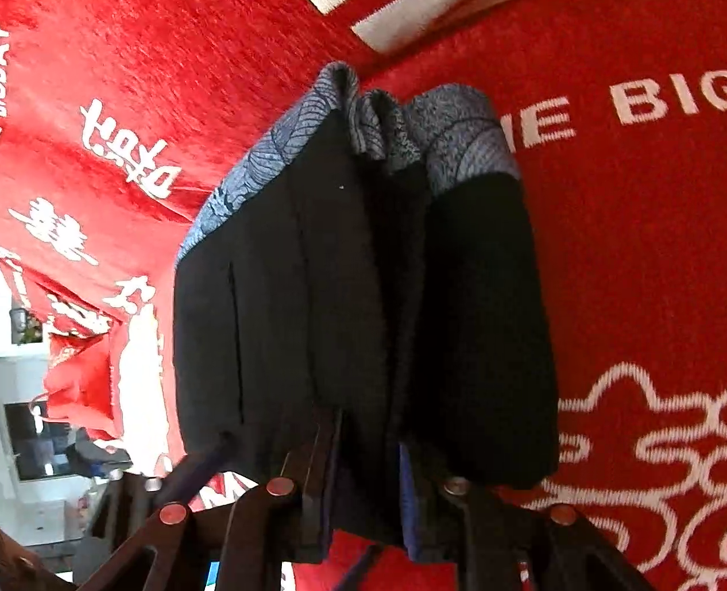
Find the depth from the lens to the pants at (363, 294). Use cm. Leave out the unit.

11.8

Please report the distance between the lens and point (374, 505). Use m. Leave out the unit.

0.112

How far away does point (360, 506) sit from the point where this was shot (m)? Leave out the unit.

0.115

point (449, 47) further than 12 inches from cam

no

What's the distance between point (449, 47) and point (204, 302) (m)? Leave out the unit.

0.215

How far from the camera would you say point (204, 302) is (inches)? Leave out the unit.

8.1

